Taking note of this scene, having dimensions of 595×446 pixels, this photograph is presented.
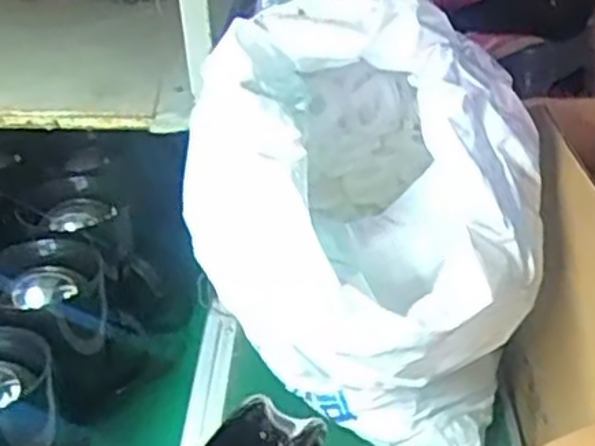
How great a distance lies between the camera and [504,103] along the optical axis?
2.782 feet

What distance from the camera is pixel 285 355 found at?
84.7 centimetres

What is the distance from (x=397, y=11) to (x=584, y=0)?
1281 millimetres

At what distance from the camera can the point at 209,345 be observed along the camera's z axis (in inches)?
41.96

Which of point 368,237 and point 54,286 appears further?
point 54,286

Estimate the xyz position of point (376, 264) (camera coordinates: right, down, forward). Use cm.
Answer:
(7.2, 3.8, 76.0)

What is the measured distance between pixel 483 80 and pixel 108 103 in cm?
48.2

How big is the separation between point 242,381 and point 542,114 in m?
0.462

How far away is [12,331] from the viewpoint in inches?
32.83

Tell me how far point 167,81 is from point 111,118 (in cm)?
9.1

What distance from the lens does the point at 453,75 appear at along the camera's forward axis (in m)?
0.800

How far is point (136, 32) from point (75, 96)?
0.543 ft

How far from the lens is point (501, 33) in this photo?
1887mm

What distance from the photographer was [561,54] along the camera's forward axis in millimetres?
1996

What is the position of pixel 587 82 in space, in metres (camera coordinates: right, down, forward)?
(0.746, -0.362, 2.119)

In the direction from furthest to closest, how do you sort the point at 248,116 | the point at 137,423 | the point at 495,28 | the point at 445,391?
the point at 495,28 → the point at 137,423 → the point at 445,391 → the point at 248,116

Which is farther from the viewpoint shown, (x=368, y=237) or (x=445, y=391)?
(x=445, y=391)

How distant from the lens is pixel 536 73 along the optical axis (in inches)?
77.42

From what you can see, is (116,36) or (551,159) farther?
(116,36)

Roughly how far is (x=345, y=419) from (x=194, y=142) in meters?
0.339

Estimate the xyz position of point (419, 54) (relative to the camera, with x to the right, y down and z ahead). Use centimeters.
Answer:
(11.9, -16.6, 82.3)

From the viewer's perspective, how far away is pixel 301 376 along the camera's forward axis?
862mm

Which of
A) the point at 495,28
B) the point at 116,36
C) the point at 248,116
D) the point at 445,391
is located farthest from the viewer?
the point at 495,28
